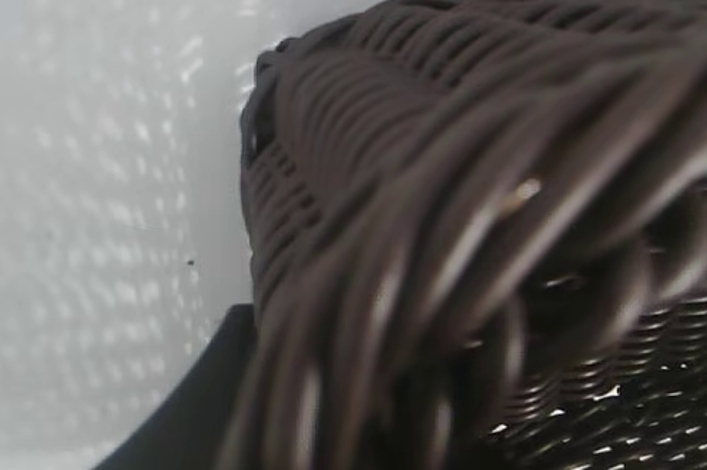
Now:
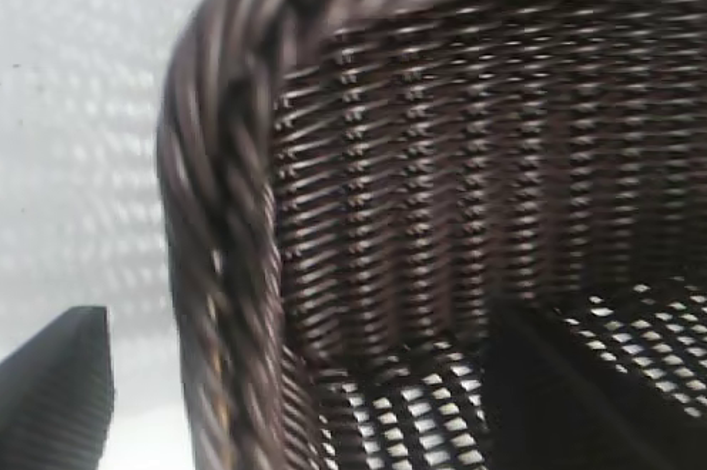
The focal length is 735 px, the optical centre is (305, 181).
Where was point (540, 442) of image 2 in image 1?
on the gripper
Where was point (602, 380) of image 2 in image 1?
on the gripper
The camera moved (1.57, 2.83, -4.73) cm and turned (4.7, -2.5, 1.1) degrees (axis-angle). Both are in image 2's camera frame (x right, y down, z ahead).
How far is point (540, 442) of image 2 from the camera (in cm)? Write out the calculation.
Same point in image 1: it moves with the camera, so can't triangulate
Estimated depth ≈ 10.5 cm
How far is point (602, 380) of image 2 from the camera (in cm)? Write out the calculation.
Same point in image 1: it moves with the camera, so can't triangulate
Estimated depth ≈ 9.7 cm
